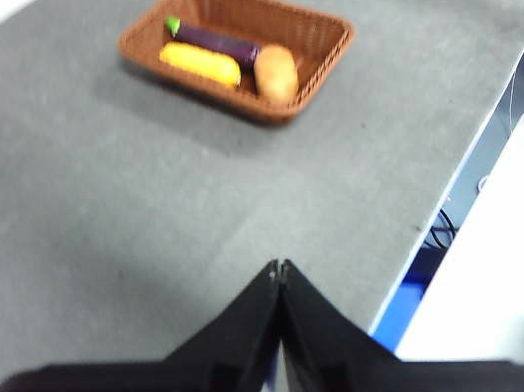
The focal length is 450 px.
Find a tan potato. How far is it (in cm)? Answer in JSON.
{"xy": [275, 68], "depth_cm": 59.5}
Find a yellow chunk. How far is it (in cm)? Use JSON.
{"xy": [216, 66], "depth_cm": 61.8}
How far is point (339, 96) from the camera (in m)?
0.61
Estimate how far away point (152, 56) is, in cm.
61.6
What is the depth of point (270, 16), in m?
0.68
